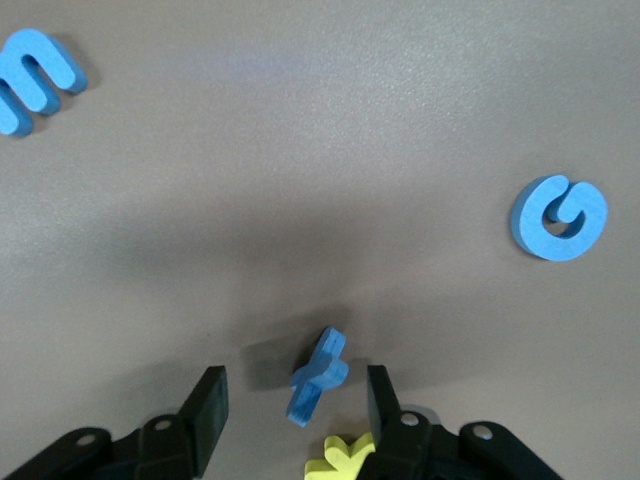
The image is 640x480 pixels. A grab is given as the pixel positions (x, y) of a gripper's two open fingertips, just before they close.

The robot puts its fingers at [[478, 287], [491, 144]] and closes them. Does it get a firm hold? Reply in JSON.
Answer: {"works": false, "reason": "misses"}

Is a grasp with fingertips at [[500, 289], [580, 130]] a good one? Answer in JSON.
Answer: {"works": true}

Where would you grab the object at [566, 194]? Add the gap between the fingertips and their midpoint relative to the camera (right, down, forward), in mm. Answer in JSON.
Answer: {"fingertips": [[530, 283], [577, 150]], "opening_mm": 53, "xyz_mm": [88, -9, 147]}

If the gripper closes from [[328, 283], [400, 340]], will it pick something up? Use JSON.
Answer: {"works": false, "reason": "misses"}

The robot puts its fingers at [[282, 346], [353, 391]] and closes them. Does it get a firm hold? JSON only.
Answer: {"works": true}

